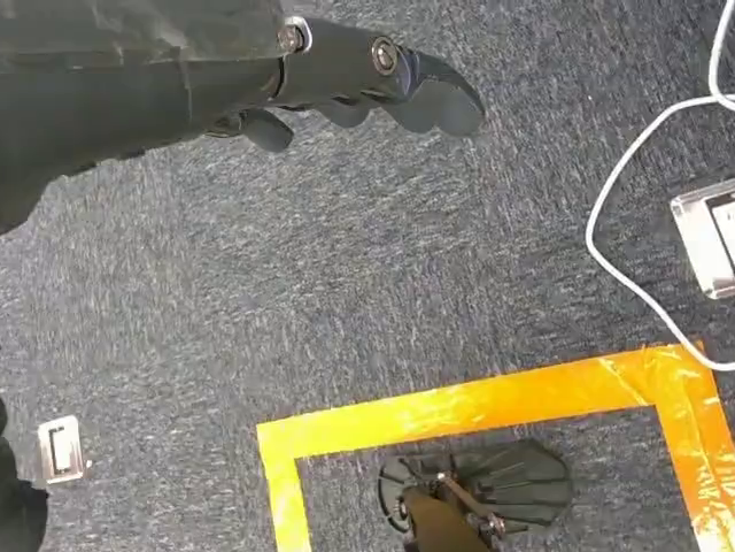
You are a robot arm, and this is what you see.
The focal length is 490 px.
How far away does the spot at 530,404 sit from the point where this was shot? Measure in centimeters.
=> Estimated at 54.2 cm.
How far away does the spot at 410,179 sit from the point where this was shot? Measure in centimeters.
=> Estimated at 62.7 cm.
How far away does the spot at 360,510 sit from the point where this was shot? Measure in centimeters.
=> Estimated at 63.3 cm.
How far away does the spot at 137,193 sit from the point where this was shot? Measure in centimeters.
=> Estimated at 87.1 cm.
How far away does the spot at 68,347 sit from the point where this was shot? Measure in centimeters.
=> Estimated at 94.0 cm.
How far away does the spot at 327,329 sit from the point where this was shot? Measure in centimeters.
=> Estimated at 67.1 cm.
